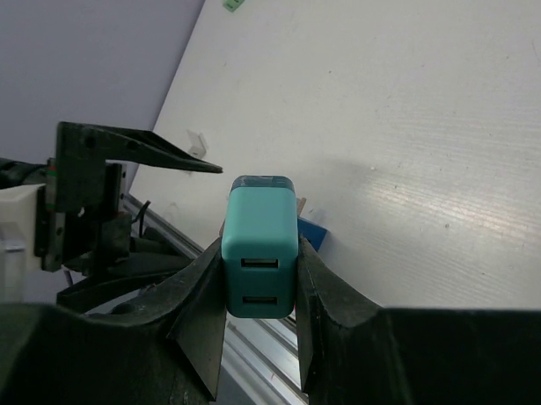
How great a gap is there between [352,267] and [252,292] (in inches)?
9.53

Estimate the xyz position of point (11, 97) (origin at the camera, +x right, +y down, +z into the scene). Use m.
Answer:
(-0.484, -0.196, 0.643)

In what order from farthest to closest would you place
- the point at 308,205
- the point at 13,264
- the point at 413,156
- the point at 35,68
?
the point at 35,68 → the point at 308,205 → the point at 413,156 → the point at 13,264

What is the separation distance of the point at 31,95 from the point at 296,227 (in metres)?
0.74

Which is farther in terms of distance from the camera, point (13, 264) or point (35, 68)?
point (35, 68)

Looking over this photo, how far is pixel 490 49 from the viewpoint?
0.960 ft

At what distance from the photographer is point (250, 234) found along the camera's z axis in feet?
0.38

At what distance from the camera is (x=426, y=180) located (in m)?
0.30

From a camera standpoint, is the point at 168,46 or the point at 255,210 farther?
the point at 168,46

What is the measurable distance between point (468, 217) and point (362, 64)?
0.22 m

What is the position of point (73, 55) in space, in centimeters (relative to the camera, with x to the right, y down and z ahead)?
(-39.4, -29.4, 68.7)

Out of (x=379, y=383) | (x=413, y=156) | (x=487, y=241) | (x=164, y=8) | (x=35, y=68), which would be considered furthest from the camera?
(x=164, y=8)

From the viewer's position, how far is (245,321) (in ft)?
0.27

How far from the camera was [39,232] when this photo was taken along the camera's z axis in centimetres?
23.4

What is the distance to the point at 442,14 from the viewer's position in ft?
1.10

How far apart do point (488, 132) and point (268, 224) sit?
24.5 cm

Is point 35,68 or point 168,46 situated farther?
point 168,46

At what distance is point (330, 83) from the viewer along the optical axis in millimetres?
425

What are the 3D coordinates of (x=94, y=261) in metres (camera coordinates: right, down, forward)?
(-0.143, 0.048, 0.280)

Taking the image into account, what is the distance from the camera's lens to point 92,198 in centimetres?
26.1

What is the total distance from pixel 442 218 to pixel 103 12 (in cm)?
75.6

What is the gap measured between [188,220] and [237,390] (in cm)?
52.5

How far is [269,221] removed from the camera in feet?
0.40
